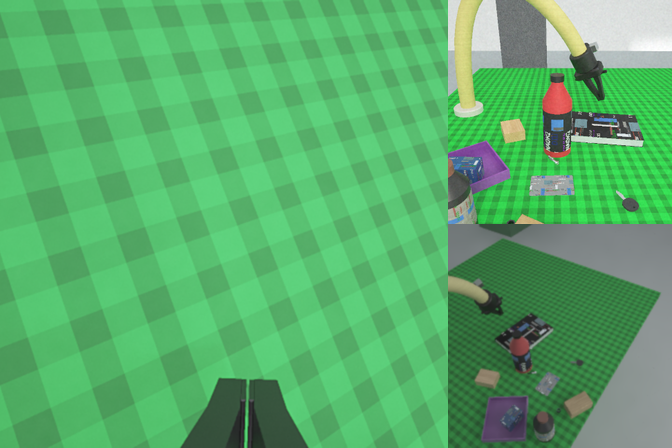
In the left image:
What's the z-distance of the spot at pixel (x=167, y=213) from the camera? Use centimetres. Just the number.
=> 18.1
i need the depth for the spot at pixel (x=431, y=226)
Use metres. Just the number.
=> 0.234
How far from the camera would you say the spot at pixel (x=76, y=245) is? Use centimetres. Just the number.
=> 16.6
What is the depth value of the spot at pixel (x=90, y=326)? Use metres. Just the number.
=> 0.160
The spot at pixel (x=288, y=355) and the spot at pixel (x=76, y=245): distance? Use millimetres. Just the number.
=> 111
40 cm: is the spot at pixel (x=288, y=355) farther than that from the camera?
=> no
